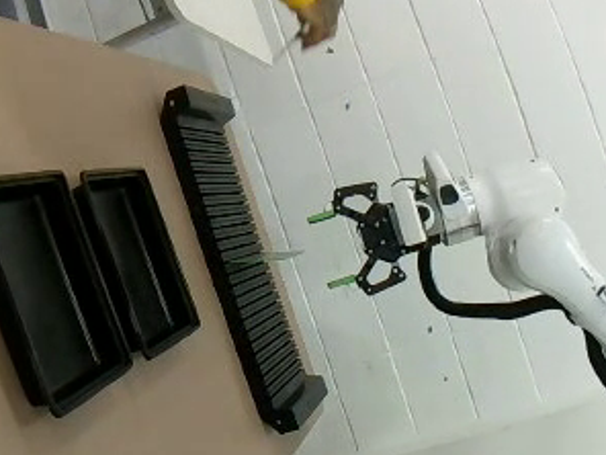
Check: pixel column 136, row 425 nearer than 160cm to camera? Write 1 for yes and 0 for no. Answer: 1
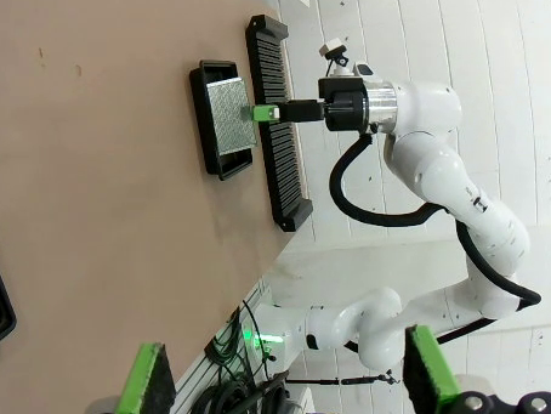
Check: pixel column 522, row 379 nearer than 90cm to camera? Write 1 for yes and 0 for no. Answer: 0
